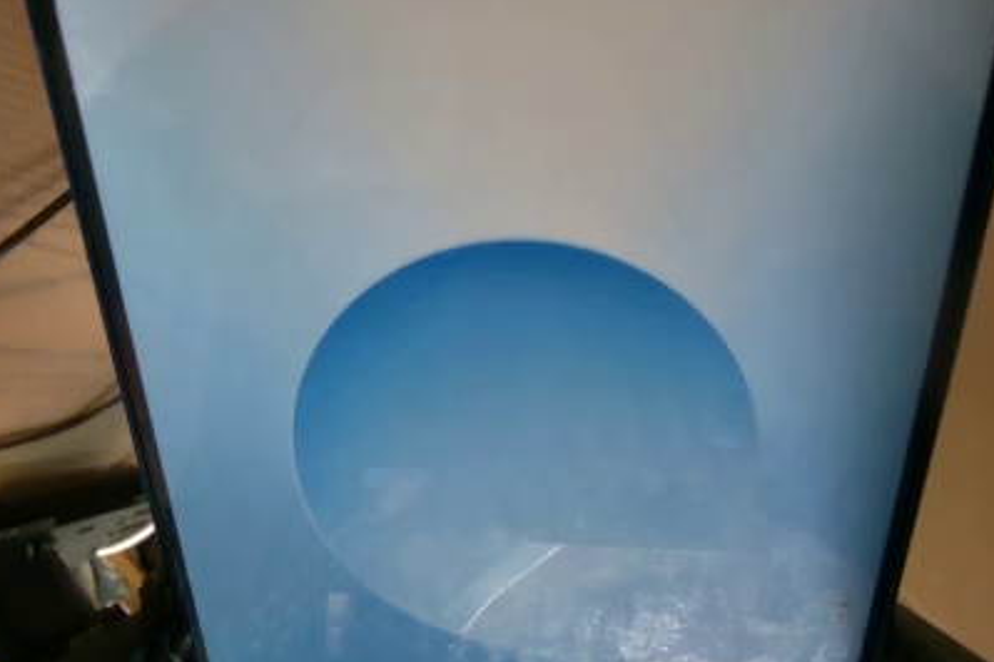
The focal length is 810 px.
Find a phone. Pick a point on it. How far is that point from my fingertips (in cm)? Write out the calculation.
Where the fingertips would meet: at (525, 646), depth ≈ 9.5 cm
Phone: at (531, 172), depth ≈ 6.7 cm
Forward = object depth − fingertip depth = 6.7 − 9.5 = -2.8 cm
Right of the fingertips ≈ 0.1 cm
Down from the fingertips ≈ -4.9 cm
Total distance = √(forward² + right² + down²) = √((-2.8)² + 0.1² + (-4.9)²) = 5.6 cm
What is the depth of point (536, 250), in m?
0.070
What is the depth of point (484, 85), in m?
0.065
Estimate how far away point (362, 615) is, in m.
0.086
